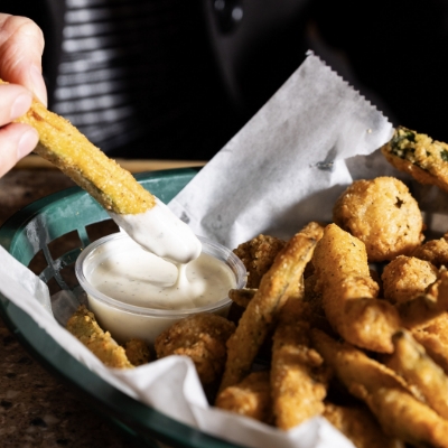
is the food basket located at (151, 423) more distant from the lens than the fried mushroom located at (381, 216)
no
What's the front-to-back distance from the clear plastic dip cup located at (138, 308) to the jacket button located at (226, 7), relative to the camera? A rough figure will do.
Just about 28cm.
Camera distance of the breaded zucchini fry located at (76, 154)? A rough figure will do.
Approximately 50cm.
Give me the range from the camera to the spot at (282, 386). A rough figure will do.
Roughly 42cm from the viewpoint.
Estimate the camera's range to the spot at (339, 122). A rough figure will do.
Maybe 59cm.
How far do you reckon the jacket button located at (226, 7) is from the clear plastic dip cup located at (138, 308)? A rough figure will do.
About 34cm, straight-line.
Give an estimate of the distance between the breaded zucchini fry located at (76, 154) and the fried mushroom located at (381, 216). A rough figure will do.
That's roughly 15cm.
